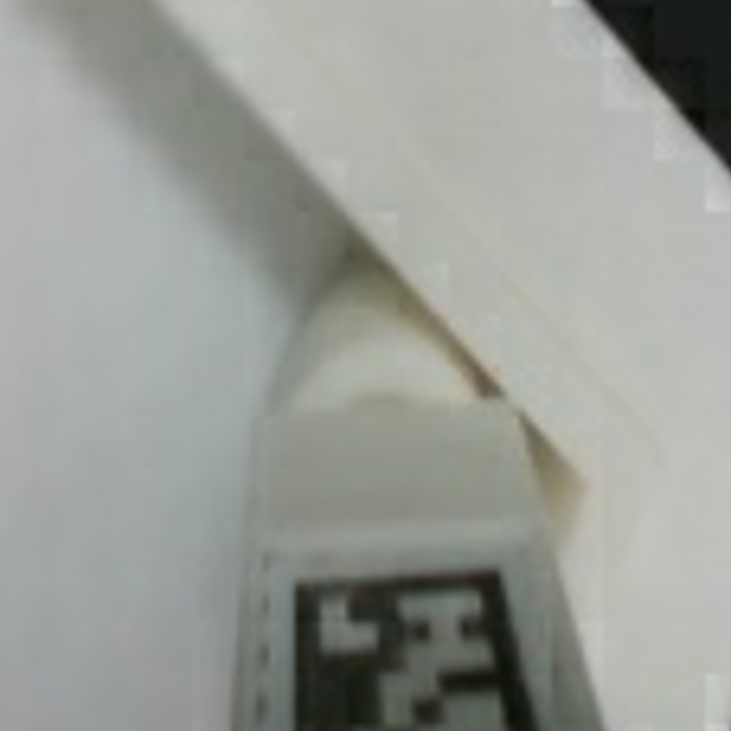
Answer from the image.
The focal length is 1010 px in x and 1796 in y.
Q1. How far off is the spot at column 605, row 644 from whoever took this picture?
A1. 130 millimeters

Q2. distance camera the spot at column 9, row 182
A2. 145 millimeters

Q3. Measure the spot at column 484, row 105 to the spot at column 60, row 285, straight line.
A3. 66 millimeters

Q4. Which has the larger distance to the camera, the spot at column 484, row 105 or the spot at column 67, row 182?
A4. The spot at column 67, row 182

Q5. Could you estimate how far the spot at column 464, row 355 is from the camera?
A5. 127 millimeters

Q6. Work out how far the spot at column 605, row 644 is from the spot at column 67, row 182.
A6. 83 millimeters

